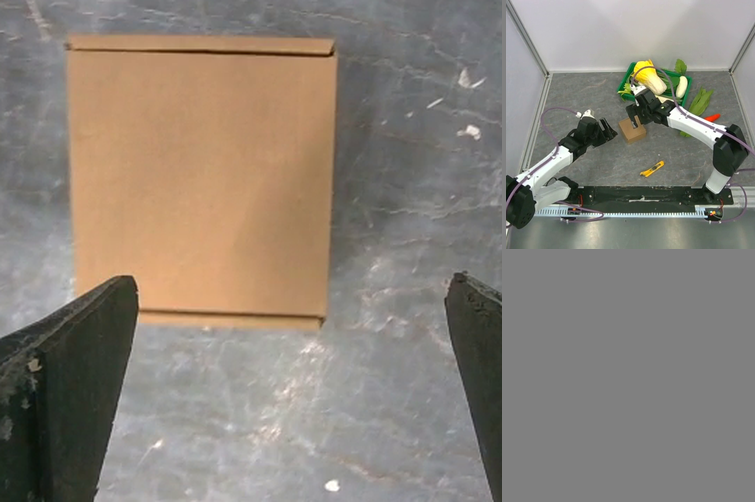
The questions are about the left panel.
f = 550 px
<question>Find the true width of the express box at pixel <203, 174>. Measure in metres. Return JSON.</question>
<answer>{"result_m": 0.102}</answer>
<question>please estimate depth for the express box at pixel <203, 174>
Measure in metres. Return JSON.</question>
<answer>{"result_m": 0.211}</answer>
